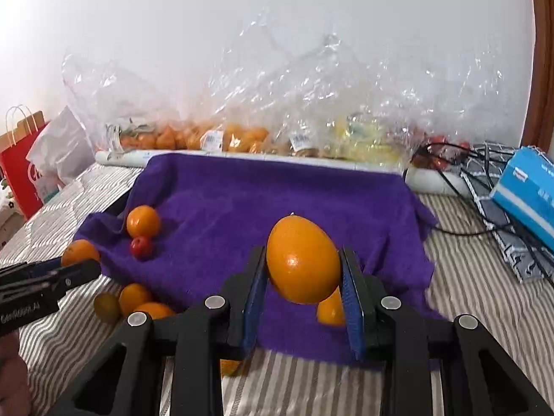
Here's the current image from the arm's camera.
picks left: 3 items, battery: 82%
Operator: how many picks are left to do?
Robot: there are 3 items left to pick.
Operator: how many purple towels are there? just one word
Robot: one
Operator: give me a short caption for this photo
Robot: a robot gripper holds up an orange over a purple towel.
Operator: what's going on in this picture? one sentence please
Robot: a black gripper is holding an orange fruit above a purple towel on a striped cloth, with more fruit lying around and clear plastic bags of produce at the back.
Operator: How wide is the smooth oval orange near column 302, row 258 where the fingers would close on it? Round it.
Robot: about 3 centimetres
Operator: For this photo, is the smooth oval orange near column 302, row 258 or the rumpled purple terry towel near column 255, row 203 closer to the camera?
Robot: the smooth oval orange
